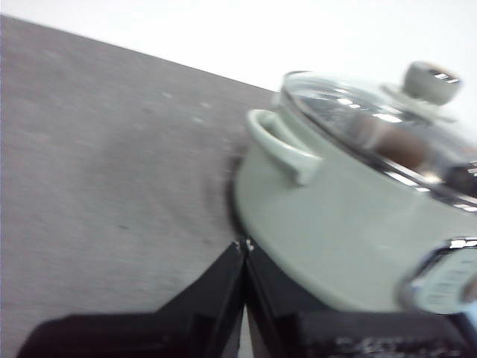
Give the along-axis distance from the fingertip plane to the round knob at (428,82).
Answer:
16.7 centimetres
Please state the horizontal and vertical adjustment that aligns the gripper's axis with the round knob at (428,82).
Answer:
right 14.7 centimetres, up 4.9 centimetres
